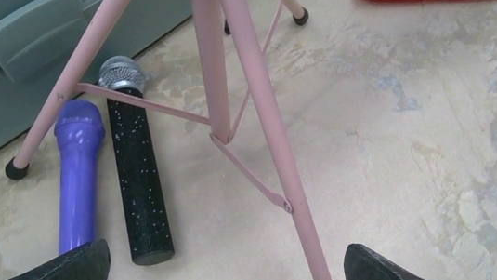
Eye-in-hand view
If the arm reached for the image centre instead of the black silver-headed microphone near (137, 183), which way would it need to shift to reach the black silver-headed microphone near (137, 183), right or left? Left
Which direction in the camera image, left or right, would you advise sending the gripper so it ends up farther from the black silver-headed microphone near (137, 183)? Right
